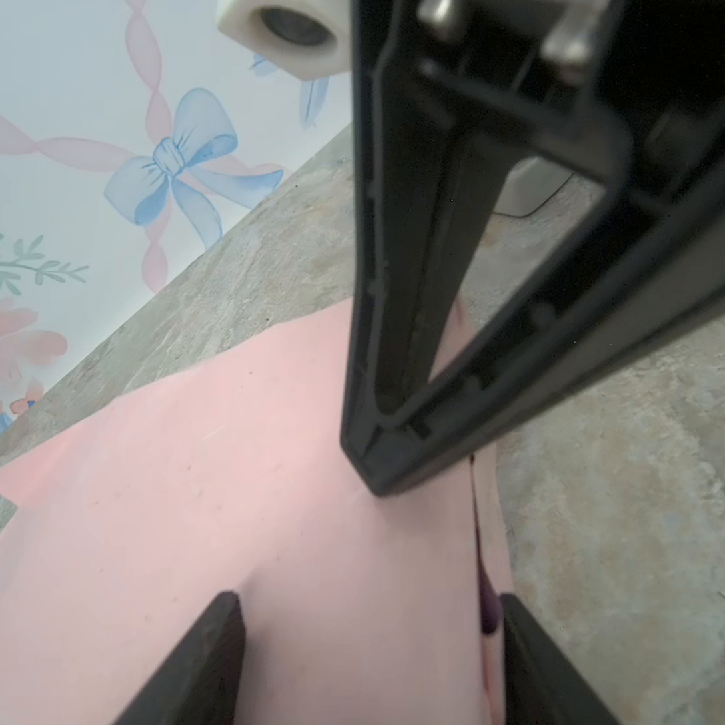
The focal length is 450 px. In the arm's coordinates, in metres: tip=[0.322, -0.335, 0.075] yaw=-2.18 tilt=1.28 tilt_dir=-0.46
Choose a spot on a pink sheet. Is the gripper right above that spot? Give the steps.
Pink sheet: at (201, 491)
Spot straight below the gripper: (373, 609)
Gap right in the picture ≈ -0.046 m
Gap up in the picture ≈ 0.030 m
Picture right, in the arm's axes = (cos(yaw), sin(yaw)) = (cos(-2.18), sin(-2.18)) = (-0.572, -0.820)
Picture up, in the arm's axes = (-sin(yaw), cos(yaw)) = (0.820, -0.572)
Move = gap right × picture right + gap up × picture up = -0.046 × (-0.572, -0.820) + 0.030 × (0.820, -0.572) = (0.051, 0.021) m
New position = tip + move = (0.322, -0.335) + (0.051, 0.021) = (0.373, -0.314) m
Length of the move = √(0.051² + 0.021²) = 0.055 m
Lined up (within 0.02 m)? 0.055 ≥ 0.02, so no
